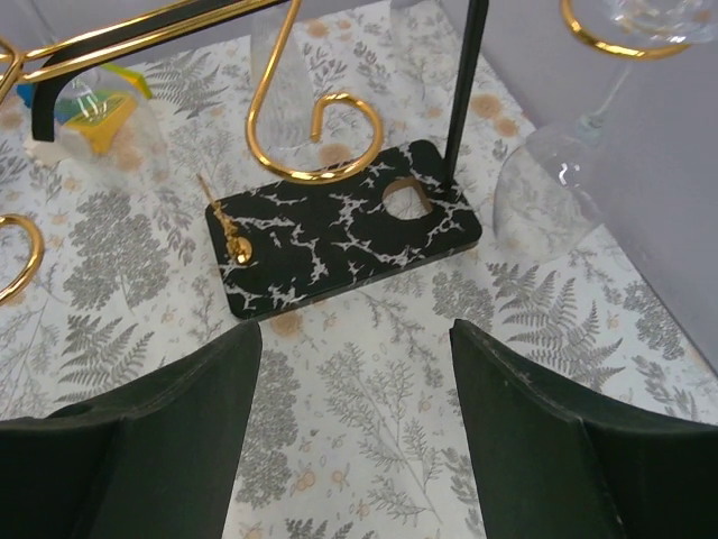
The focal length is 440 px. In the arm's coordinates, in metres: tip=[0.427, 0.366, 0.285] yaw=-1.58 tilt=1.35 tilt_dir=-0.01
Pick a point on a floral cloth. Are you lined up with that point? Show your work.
Floral cloth: at (355, 454)
Where the gripper would land, going straight down: (356, 435)
Gap right in the picture: about -0.001 m
Gap up in the picture: about -0.016 m
Picture right, in the arm's axes = (cos(yaw), sin(yaw)) = (cos(-1.58), sin(-1.58)) = (-0.009, -1.000)
Picture up, in the arm's axes = (-sin(yaw), cos(yaw)) = (1.000, -0.009)
Move = gap right * picture right + gap up * picture up = -0.001 * (-0.009, -1.000) + (-0.016) * (1.000, -0.009) = (-0.016, 0.001) m
Target = tip + move = (0.427, 0.366) + (-0.016, 0.001) = (0.411, 0.367) m
Distance to move = sqrt((-0.016)^2 + 0.001^2) = 0.016 m
Lined up (within 0.02 m)? 0.016 < 0.02, so yes
